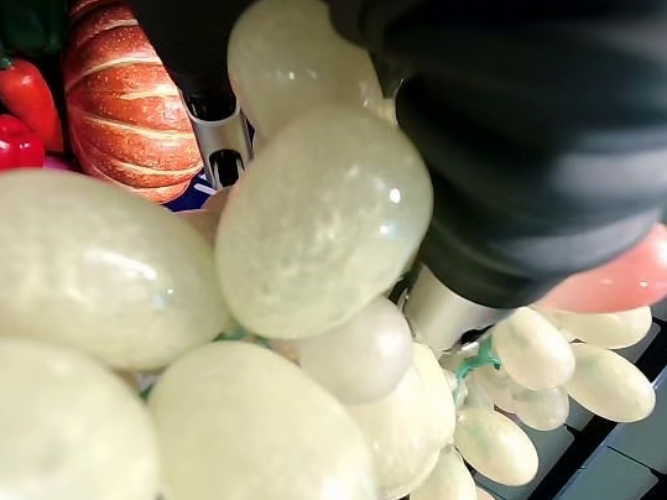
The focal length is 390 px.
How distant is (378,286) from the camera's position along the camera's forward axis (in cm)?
6.5

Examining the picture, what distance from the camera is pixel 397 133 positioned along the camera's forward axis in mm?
59

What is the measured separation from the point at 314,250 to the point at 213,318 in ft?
0.074

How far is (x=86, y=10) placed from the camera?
1.148ft

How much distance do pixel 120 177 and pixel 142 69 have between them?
10.3 centimetres

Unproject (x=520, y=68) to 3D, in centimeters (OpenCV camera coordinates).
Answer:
(2.2, -2.1, 4.8)

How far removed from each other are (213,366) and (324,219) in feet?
0.103

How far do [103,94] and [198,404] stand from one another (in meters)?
0.384

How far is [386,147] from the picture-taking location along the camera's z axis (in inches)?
2.29

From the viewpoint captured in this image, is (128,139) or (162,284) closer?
(162,284)

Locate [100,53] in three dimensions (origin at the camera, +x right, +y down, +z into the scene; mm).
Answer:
(-202, -169, 349)

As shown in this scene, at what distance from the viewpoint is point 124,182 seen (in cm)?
39.3

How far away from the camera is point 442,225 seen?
65mm

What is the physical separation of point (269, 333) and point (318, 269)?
17 mm

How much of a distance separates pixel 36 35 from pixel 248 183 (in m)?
0.386

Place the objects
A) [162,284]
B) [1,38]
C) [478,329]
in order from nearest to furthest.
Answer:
[162,284] < [478,329] < [1,38]

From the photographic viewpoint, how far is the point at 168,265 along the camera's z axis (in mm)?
62

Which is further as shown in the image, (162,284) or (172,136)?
(172,136)

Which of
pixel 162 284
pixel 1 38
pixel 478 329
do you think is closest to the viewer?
pixel 162 284

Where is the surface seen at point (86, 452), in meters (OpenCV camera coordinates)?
(-0.034, 0.028, 0.051)

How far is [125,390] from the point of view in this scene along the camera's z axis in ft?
0.193

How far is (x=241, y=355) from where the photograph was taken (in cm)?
6.7

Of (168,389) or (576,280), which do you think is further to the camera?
(576,280)
